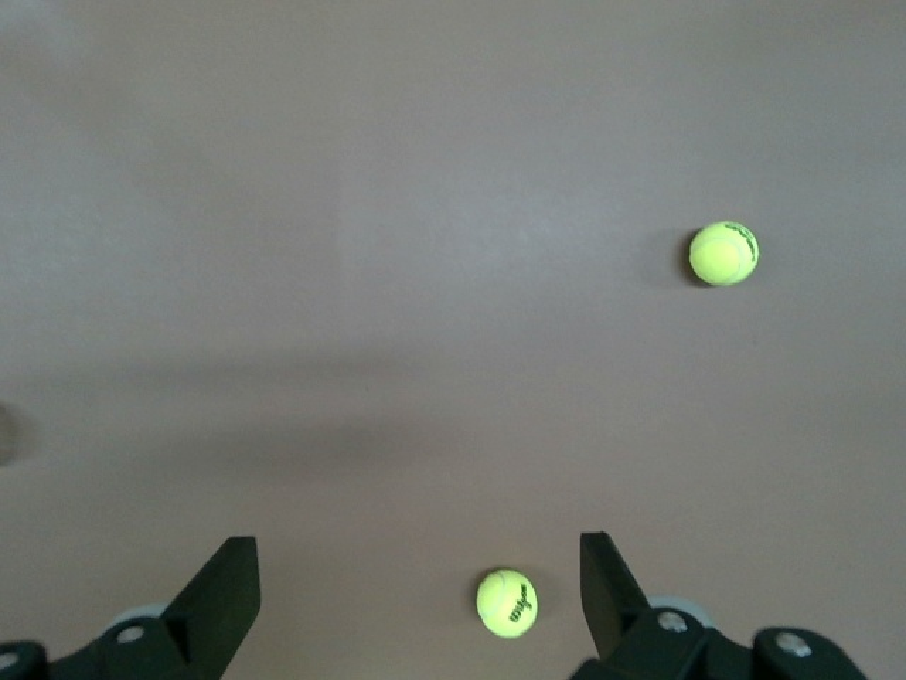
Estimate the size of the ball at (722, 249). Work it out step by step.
True size ~ 6.6 cm
Edge pixels: (710, 225), (738, 282)
Apparent size = sqrt((738 - 710)**2 + (282 - 225)**2) = 64 px
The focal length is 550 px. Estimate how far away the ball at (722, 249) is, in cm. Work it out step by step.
Depth = focal length * true size / apparent size = 550 * 6.6 / 64 = 56.7 cm
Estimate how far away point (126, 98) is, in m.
0.56
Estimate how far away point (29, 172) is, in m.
0.57
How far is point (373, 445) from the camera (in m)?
0.62
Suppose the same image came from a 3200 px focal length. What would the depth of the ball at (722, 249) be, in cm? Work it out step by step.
Depth = focal length * true size / apparent size = 3200 * 6.6 / 64 = 330.0 cm
